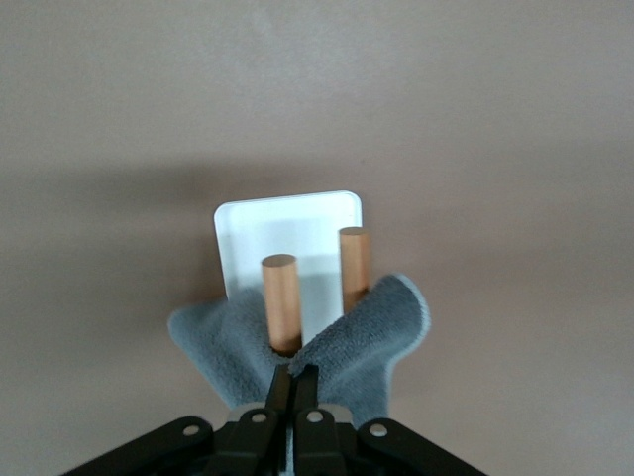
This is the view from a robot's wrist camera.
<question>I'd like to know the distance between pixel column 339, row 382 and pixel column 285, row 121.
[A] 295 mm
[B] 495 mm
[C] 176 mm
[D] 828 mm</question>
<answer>[C] 176 mm</answer>
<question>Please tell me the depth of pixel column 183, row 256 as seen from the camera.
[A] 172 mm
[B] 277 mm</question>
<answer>[B] 277 mm</answer>
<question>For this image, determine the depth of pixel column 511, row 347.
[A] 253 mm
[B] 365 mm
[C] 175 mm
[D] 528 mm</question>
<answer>[B] 365 mm</answer>
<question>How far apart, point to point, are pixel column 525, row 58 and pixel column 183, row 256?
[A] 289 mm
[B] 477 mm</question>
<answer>[A] 289 mm</answer>
